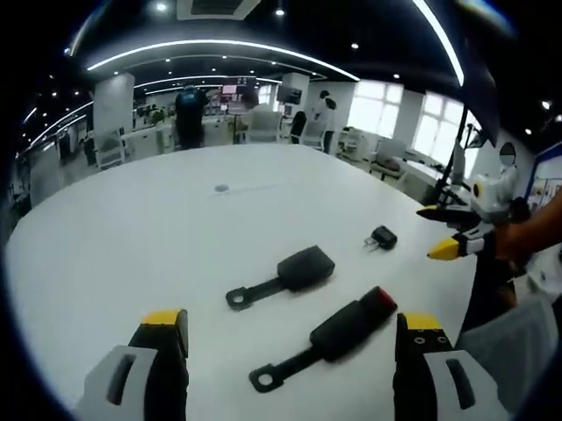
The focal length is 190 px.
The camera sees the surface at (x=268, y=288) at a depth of 0.244m.
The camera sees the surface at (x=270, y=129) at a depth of 2.290m.
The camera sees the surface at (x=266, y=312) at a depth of 0.217m.
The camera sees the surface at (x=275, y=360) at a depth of 0.166m.
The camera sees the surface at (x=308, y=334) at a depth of 0.198m.
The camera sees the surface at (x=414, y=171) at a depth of 1.858m.
